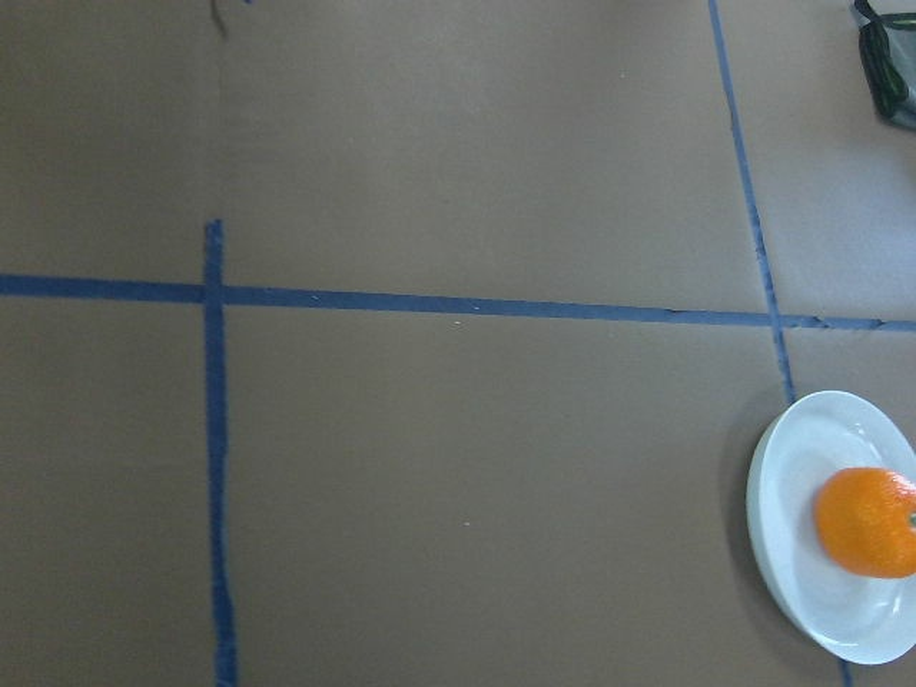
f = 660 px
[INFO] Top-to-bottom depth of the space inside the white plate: 1.4 centimeters
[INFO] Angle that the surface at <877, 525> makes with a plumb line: 48°
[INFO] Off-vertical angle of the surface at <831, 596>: 86°
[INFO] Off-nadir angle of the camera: 28°
